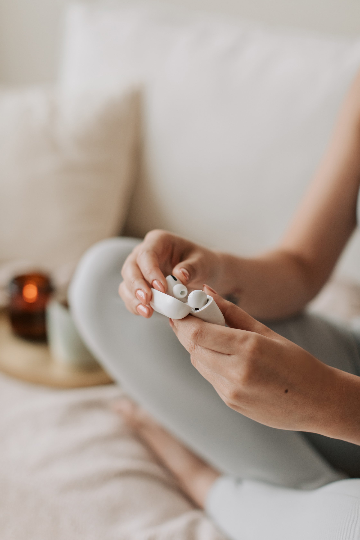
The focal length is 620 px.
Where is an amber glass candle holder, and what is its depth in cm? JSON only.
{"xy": [29, 305], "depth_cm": 80.3}
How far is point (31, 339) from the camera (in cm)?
83.2
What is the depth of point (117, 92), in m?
0.860
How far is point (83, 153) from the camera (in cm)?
86.0
